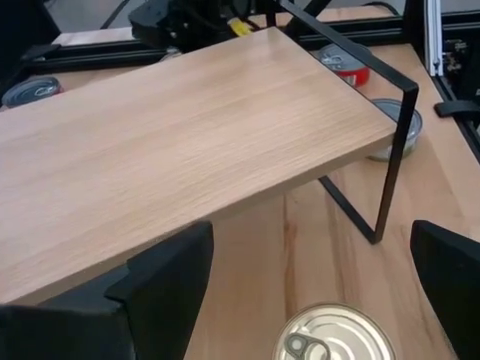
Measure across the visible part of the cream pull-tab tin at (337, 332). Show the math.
Real span ≈ 7.3 cm
Opposite edges: (282, 332), (382, 332)
Span in pixels = 382 − 282 = 100 px
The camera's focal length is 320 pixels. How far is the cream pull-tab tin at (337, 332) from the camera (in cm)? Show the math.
Distance = focal length × real span / span in pixels = 320 × 7.3 / 100 = 23.4 cm
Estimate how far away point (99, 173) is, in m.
0.21
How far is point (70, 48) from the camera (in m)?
0.66
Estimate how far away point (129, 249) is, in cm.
17.4
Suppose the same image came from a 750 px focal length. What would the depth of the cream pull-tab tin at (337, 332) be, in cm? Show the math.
Distance = focal length × real span / span in pixels = 750 × 7.3 / 100 = 54.8 cm
